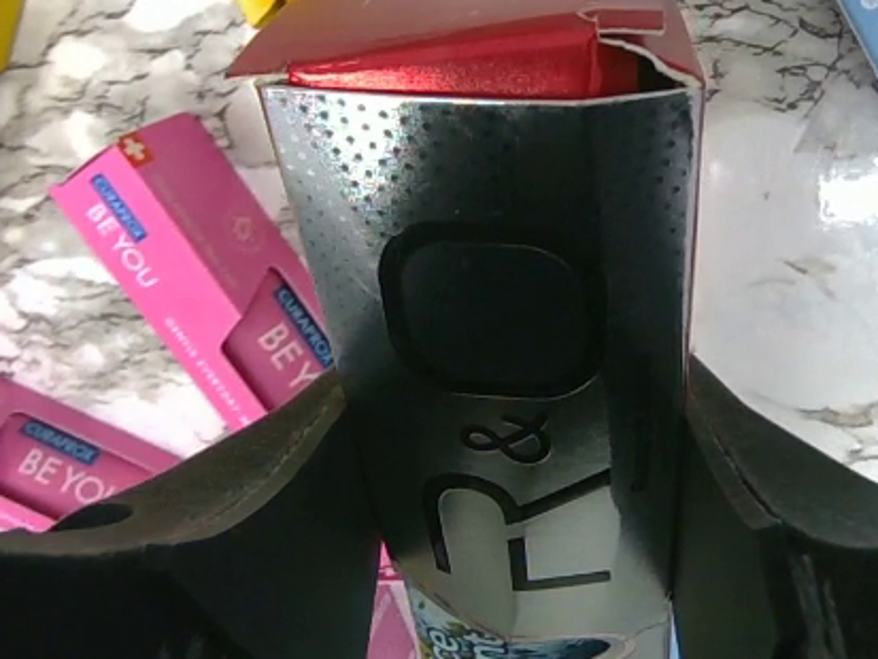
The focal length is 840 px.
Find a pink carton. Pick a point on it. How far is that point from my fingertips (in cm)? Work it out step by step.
Where the fingertips would meet: at (524, 357), depth ≈ 14.9 cm
Pink carton: at (162, 209), depth ≈ 24.2 cm
Ahead = object depth − fingertip depth = 24.2 − 14.9 = 9.3 cm
Right of the fingertips ≈ -10.9 cm
Down from the fingertips ≈ -3.1 cm
Total distance = √(ahead² + right² + down²) = √(9.3² + (-10.9)² + (-3.1)²) = 14.7 cm
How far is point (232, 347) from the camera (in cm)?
25.8
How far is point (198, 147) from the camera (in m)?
0.265
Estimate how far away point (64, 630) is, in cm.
5.0
